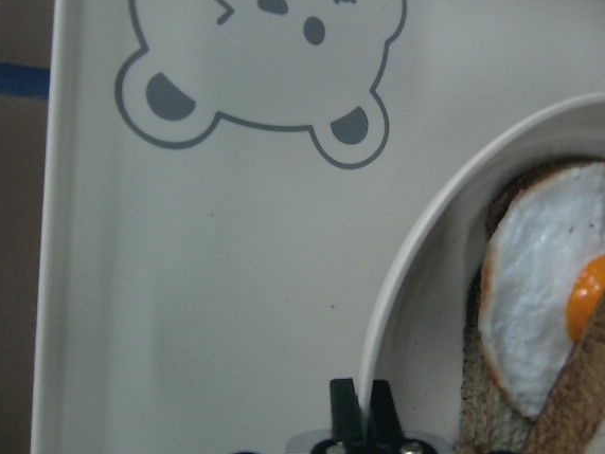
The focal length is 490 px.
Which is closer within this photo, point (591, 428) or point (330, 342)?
point (591, 428)

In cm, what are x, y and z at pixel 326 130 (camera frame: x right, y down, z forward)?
(0.9, -3.6, 18.5)

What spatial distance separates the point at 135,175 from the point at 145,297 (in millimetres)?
41

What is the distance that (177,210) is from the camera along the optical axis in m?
0.17

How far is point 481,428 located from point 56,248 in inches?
6.02

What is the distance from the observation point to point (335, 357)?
188mm

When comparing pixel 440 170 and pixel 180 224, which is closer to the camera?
pixel 180 224

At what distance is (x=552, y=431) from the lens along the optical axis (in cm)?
15.5

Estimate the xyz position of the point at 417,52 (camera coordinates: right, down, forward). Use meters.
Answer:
(0.047, -0.071, 0.198)

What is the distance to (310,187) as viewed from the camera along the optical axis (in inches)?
7.23

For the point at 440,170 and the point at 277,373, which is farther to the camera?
the point at 440,170

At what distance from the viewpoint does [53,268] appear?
0.15 meters

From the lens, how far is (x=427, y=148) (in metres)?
0.20

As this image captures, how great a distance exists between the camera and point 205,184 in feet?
0.56

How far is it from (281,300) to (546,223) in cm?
9.6

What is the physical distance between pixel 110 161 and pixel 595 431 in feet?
0.59

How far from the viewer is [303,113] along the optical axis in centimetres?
18.2

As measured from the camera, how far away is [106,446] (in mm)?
160

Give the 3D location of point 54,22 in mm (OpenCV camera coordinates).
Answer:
(-76, -63, 154)

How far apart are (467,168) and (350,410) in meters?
0.08
